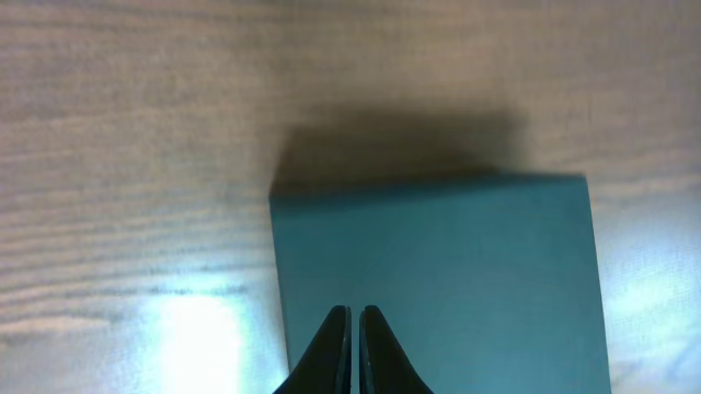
When the surface at (526,56) and the surface at (173,172) are compared by camera distance, the farther is the surface at (526,56).
Comparing the surface at (338,329) with the surface at (21,196), the object at greater depth is the surface at (21,196).
The z-distance from the camera to the surface at (194,26) is 24 centimetres.
The surface at (32,149) appears at a camera distance of 22 centimetres.
The camera is separated from the surface at (464,368) by 22 centimetres.
The straight-line distance between the surface at (173,172) and the surface at (194,26) is 10 centimetres.
The 3D distance between the surface at (526,56) and the surface at (464,368) comes to 25 centimetres.
The segment joining the surface at (21,196) and the surface at (32,149) has a length of 3 centimetres.
